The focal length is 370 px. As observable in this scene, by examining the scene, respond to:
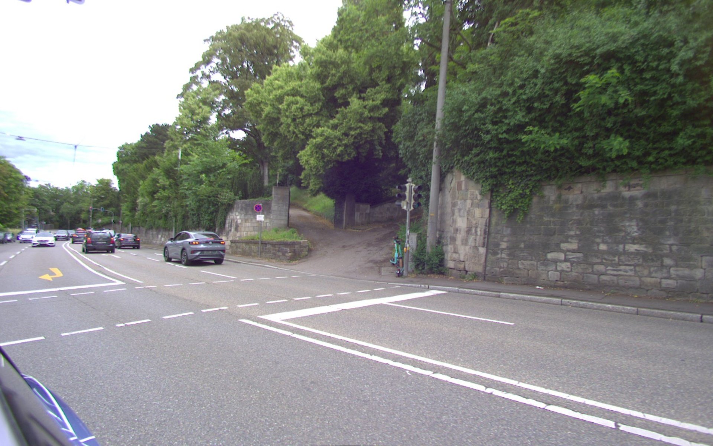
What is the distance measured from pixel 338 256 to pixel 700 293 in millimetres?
12957

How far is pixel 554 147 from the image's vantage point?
32.2 ft

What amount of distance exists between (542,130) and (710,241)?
4.33 meters

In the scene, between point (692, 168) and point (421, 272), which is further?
point (421, 272)

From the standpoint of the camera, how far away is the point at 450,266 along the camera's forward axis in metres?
12.6

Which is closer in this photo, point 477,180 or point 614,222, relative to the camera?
point 614,222

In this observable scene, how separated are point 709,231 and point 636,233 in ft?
4.24

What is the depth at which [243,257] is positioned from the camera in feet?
71.3

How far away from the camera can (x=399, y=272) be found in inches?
506

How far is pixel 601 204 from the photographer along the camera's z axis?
31.2 feet

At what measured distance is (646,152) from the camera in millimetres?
8845

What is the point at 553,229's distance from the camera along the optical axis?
10229mm

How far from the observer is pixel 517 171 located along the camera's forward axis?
1084cm

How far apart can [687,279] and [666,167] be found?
8.29ft

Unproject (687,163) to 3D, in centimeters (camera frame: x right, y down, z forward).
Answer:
(758, -126, 834)

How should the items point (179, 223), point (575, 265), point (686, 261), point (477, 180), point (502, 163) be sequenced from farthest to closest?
point (179, 223) → point (477, 180) → point (502, 163) → point (575, 265) → point (686, 261)

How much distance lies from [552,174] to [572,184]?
672 mm

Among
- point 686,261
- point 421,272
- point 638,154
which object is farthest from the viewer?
point 421,272

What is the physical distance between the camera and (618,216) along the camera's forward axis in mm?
9265

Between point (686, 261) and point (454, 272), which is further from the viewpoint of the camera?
point (454, 272)

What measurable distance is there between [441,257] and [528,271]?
303cm

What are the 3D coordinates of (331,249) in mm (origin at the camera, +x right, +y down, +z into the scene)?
(-1048, 1411, 19604)

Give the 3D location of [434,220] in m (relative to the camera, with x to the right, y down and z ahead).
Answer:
(2.98, -0.03, 13.15)
